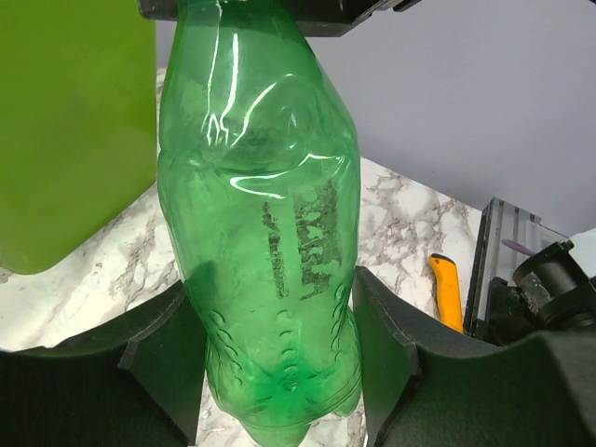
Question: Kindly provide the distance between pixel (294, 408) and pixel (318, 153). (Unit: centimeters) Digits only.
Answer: 8.9

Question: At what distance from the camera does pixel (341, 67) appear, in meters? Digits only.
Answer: 0.663

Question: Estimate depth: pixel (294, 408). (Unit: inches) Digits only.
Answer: 5.0

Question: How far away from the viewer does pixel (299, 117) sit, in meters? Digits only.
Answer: 0.088

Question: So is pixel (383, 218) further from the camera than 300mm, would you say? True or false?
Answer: True

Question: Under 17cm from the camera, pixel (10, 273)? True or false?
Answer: False

